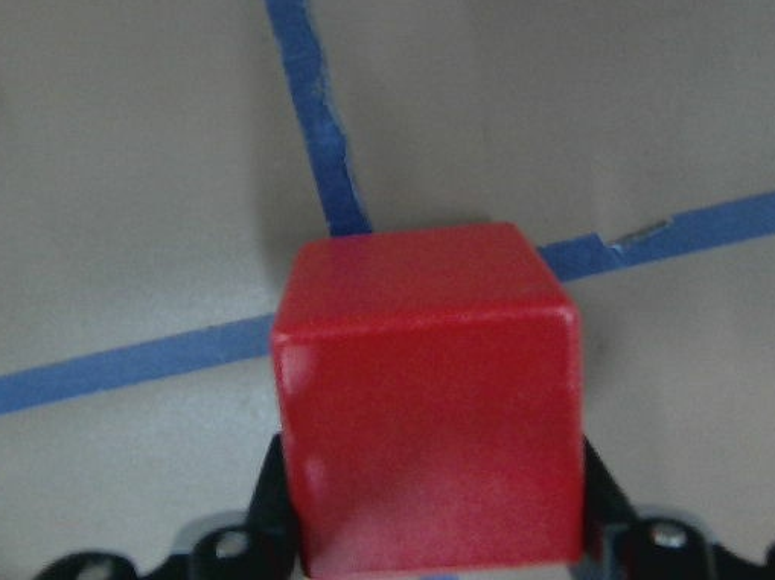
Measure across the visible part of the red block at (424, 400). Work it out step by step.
Actual span ≈ 4.9 cm
Opposite edges: (282, 411), (579, 389)
Apparent span = √((579 - 282)² + (411 - 389)²) = 298 px
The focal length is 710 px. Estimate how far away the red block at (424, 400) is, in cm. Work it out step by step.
Distance from the camera = focal length × actual span / apparent span = 710 × 4.9 / 298 = 11.7 cm
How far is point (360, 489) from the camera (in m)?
0.12
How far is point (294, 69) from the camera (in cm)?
15.5
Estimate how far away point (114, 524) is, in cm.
18.6
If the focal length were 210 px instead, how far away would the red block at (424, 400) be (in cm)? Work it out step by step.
Distance from the camera = focal length × actual span / apparent span = 210 × 4.9 / 298 = 3.5 cm
